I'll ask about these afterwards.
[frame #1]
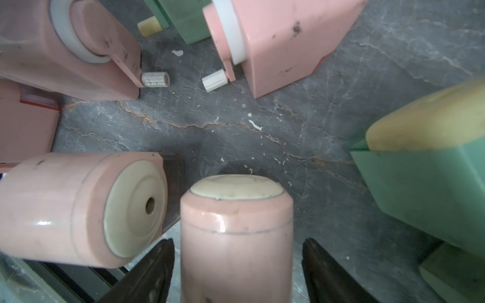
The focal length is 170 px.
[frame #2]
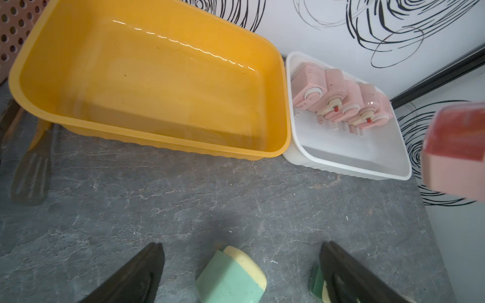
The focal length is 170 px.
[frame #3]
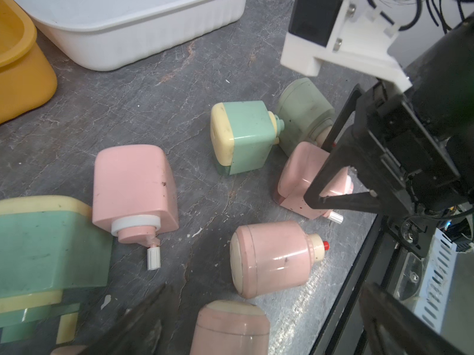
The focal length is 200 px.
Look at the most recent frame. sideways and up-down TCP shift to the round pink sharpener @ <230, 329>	Left by 2.4 centimetres, then down by 5.3 centimetres.
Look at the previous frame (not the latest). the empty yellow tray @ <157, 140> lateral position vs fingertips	Left by 10.2 centimetres.
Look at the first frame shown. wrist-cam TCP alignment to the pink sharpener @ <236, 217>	Left by 0.1 centimetres, then up by 4.0 centimetres.
